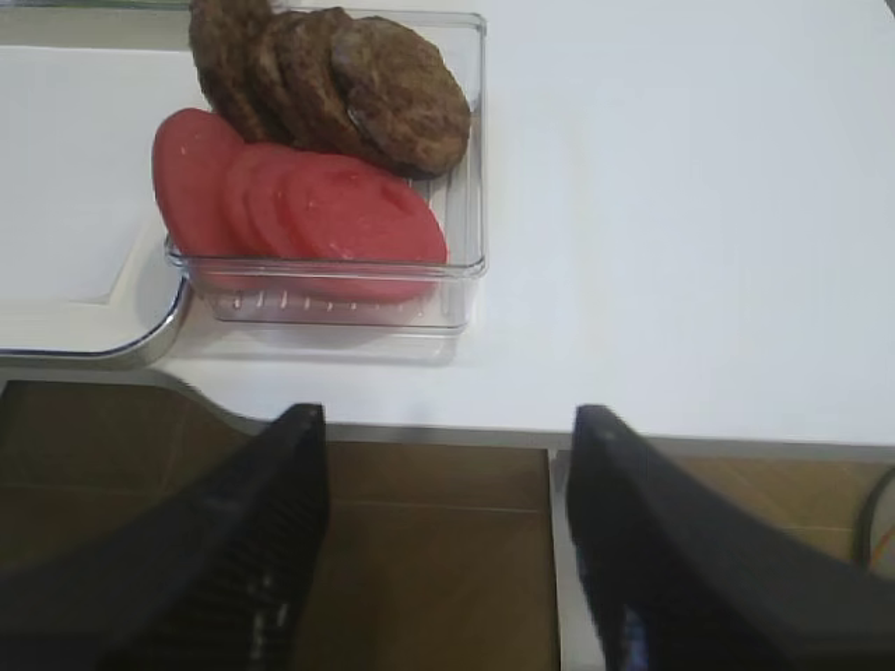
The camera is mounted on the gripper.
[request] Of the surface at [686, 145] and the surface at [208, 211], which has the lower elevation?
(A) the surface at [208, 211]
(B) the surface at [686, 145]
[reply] (B) the surface at [686, 145]
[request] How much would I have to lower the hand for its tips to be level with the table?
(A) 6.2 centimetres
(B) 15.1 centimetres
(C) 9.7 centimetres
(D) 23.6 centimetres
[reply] (B) 15.1 centimetres
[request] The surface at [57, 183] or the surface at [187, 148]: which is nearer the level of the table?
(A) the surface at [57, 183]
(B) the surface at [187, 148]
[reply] (A) the surface at [57, 183]
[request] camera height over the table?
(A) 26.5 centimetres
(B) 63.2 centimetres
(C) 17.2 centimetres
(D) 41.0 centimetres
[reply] (A) 26.5 centimetres
